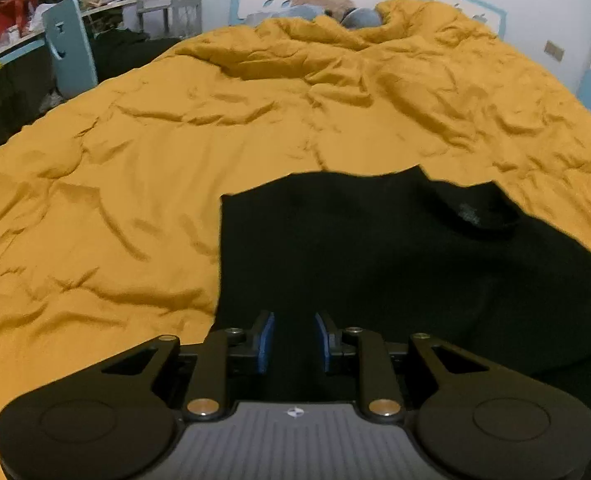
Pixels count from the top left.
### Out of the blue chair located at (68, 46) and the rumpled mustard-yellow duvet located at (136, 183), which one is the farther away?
the blue chair

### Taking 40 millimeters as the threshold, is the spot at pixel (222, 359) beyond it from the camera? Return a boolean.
true

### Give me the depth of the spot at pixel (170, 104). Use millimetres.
467 millimeters

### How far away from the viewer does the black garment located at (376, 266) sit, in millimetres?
260 millimeters

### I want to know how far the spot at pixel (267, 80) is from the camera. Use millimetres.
578 millimeters

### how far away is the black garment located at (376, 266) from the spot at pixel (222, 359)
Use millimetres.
201 millimeters

